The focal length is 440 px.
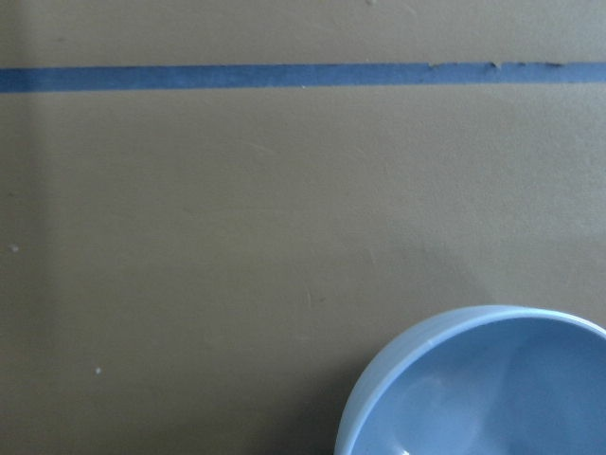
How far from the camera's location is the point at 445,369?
0.197m

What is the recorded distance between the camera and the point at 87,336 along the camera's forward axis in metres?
0.183

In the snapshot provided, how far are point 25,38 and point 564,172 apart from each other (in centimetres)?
23.8

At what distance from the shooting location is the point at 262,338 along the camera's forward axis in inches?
7.61

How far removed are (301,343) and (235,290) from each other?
3.8 cm

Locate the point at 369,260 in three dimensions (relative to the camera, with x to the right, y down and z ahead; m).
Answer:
(0.030, 0.013, 0.197)

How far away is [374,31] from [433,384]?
156 millimetres

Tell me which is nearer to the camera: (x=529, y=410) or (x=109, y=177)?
(x=109, y=177)

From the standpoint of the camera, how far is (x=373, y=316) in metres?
0.199

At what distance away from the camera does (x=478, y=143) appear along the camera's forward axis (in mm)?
198

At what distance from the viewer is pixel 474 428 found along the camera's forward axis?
0.665 ft

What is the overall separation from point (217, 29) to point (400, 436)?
191 millimetres

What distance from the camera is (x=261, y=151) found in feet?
0.609

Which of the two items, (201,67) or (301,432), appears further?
(301,432)

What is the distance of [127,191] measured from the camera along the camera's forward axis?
18.0cm

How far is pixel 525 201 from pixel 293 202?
0.108 meters

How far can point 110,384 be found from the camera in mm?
186

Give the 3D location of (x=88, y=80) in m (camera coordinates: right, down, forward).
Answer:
(-0.085, -0.059, 0.174)

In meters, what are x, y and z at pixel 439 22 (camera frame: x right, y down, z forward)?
(0.059, -0.090, 0.191)

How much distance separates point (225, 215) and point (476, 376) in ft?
0.436
